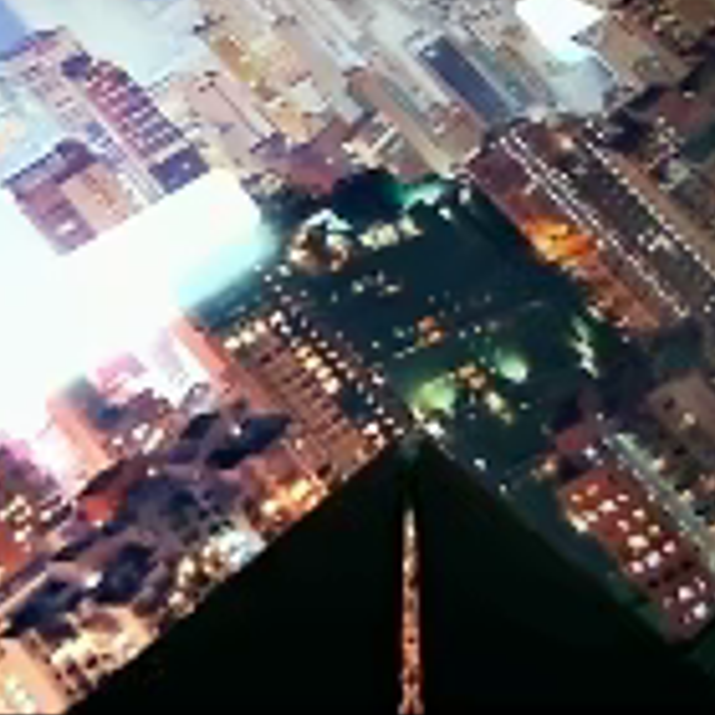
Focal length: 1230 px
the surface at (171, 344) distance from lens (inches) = 21.7
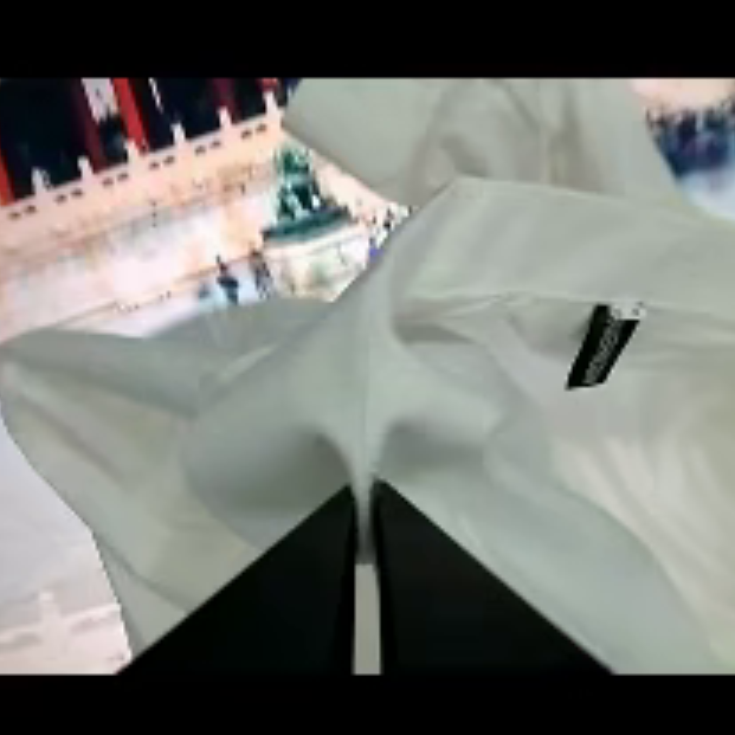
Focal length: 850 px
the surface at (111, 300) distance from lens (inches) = 15.6
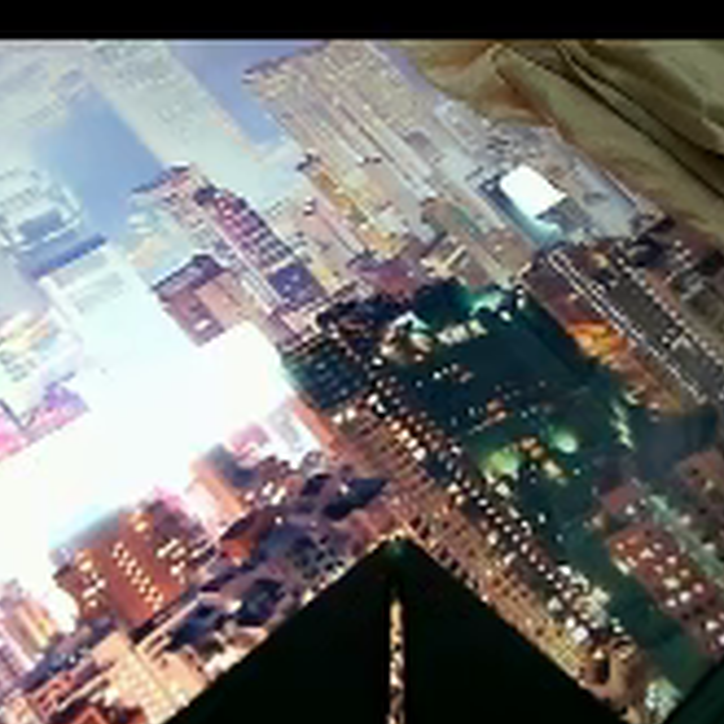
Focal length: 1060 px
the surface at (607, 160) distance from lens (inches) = 28.1
